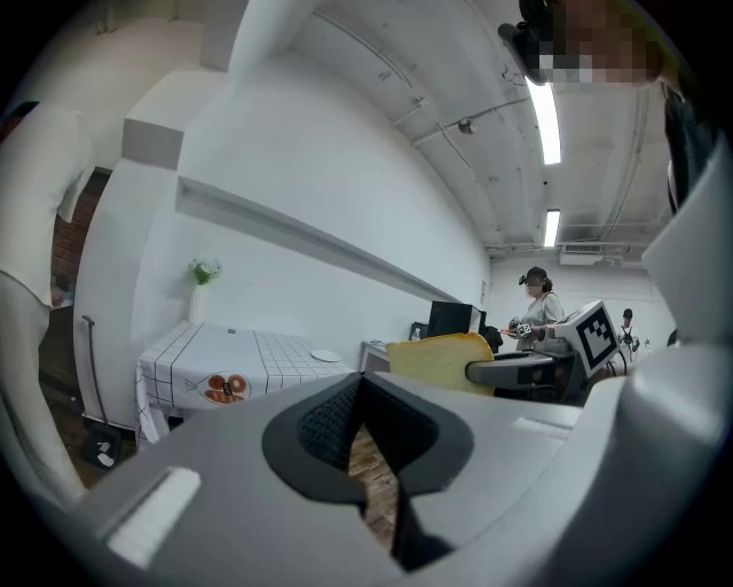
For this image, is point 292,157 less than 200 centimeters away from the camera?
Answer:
Yes
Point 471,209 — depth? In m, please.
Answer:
Approx. 2.640 meters
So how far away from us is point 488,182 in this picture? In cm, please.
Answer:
Approx. 209.5 centimeters
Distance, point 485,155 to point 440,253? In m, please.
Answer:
Approx. 1.546 meters
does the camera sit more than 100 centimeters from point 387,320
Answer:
Yes
